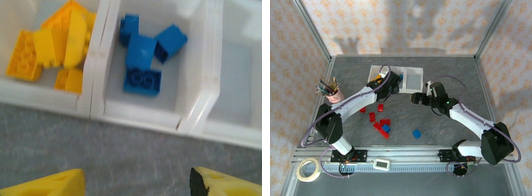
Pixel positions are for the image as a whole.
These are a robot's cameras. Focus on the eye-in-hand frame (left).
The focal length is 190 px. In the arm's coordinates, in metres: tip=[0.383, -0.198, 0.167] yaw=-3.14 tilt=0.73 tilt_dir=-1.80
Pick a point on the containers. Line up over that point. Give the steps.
Containers: pixel (140, 118)
Going straight down, the gripper lands at: (113, 165)
Offset right in the picture ≈ 0.028 m
Offset up in the picture ≈ 0.053 m
Picture right, in the arm's axes = (cos(yaw), sin(yaw)) = (cos(-3.14), sin(-3.14)) = (-1.000, -0.002)
Picture up, in the arm's axes = (-sin(yaw), cos(yaw)) = (0.002, -1.000)
Move = offset right × picture right + offset up × picture up = 0.028 × (-1.000, -0.002) + 0.053 × (0.002, -1.000) = (-0.028, -0.053) m
Target = tip + move = (0.383, -0.198) + (-0.028, -0.053) = (0.355, -0.251) m
Distance to move = √((-0.028)² + (-0.053)²) = 0.060 m
Already lined up (within 0.02 m)? 0.060 ≥ 0.02, so no
